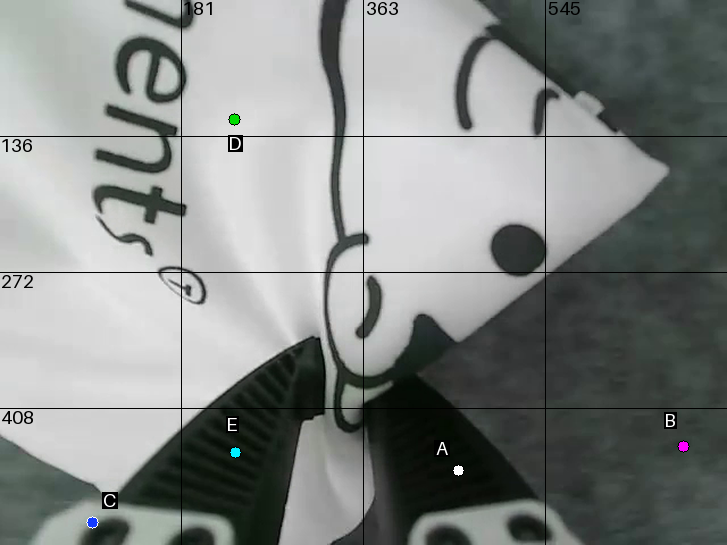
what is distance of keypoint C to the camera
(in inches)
2.8 inches
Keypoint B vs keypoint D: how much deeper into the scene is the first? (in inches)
2.5 inches
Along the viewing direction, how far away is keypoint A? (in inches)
3.5 inches
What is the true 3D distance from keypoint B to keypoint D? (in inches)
7.4 inches
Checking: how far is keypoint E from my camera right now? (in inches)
3.6 inches
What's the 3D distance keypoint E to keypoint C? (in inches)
1.0 inches
